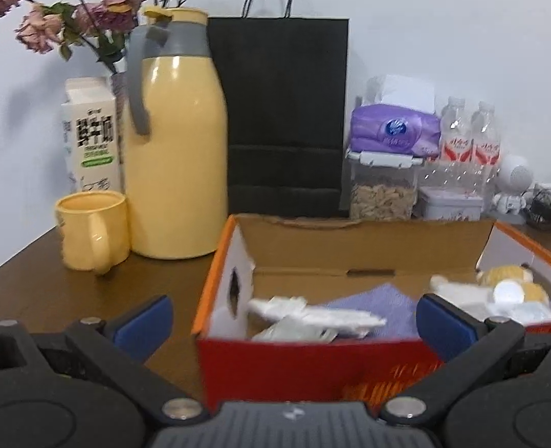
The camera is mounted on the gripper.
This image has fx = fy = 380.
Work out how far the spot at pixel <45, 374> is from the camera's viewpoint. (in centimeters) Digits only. 6.3
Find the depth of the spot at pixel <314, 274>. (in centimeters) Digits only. 44.4
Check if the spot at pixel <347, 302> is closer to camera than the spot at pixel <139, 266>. yes
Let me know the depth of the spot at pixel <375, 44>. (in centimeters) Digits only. 61.9
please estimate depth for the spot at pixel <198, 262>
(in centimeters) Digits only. 47.2
